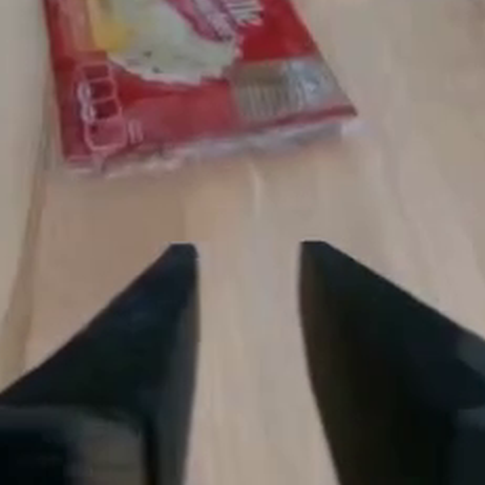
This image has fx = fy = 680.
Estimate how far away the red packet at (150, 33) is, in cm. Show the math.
Real span ≈ 10.0 cm
Edges: (50, 46), (296, 15)
Span in pixels = sqrt((296 - 50)^2 + (46 - 15)^2) = 248 px
Distance = focal length * real span / span in pixels = 680 * 10.0 / 248 = 27.4 cm
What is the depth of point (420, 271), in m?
0.210
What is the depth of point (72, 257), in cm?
21.1
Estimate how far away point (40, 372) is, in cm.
6.4
